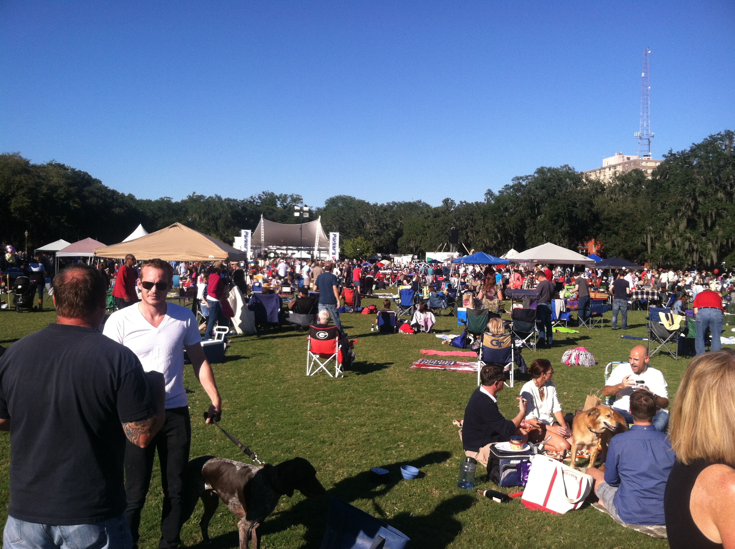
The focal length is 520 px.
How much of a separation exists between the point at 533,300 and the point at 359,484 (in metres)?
9.71

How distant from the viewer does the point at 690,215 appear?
4188cm

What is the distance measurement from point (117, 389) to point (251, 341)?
34.9ft

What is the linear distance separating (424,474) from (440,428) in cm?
138

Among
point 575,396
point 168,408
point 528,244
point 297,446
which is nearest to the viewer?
point 168,408

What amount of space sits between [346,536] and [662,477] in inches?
92.0

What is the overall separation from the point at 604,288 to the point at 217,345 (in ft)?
73.7

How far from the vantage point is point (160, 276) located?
3260 mm

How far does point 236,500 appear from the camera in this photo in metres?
3.31

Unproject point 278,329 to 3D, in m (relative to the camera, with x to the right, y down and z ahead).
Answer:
(-2.44, 1.50, 14.34)

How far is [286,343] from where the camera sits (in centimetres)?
1210

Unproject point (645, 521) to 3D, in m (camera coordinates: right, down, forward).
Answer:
(2.05, 1.82, 3.86)

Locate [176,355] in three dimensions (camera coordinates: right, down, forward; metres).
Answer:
(-1.17, 0.50, 3.21)

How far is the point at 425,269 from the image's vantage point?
114ft

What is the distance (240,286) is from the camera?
1354 centimetres

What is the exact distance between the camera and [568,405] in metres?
7.29

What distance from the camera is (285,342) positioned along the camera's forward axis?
12297 millimetres

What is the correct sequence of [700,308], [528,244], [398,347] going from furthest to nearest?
[528,244] → [398,347] → [700,308]

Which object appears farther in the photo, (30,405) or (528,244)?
(528,244)

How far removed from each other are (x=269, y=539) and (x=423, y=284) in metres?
22.0

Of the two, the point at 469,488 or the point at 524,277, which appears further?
the point at 524,277

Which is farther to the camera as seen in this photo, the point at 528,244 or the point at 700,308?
the point at 528,244

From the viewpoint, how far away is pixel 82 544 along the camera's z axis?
74.1 inches
